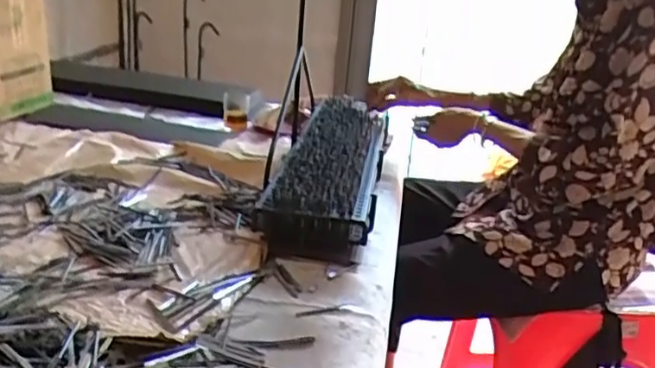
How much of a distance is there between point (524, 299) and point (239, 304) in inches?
20.12

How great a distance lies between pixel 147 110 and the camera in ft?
4.608

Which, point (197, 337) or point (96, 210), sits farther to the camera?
point (96, 210)

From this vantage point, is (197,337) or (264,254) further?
(264,254)

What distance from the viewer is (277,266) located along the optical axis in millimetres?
792

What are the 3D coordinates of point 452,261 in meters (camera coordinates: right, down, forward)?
(0.207, 0.128, 1.032)

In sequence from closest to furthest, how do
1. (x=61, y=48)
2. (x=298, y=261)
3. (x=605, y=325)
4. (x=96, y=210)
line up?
(x=298, y=261), (x=96, y=210), (x=605, y=325), (x=61, y=48)

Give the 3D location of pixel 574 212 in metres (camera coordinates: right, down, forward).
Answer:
(0.379, 0.043, 0.957)

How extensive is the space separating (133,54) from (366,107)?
114.0cm

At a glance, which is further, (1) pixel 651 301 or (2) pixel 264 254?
(1) pixel 651 301

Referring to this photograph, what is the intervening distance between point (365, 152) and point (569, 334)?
45.0 centimetres

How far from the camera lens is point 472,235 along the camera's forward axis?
1026 mm

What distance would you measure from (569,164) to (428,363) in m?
0.895

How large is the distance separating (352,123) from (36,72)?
657mm

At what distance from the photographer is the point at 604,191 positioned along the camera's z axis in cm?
92.4

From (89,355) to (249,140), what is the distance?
738mm

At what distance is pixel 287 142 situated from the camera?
122.8 centimetres

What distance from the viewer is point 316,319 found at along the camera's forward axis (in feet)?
2.239

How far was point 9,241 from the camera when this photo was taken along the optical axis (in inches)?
31.64

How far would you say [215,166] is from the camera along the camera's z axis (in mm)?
1089

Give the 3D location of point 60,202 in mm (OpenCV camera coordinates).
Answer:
(-393, 27, 915)

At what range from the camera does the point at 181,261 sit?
78.2 cm

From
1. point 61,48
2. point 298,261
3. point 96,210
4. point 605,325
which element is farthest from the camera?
point 61,48
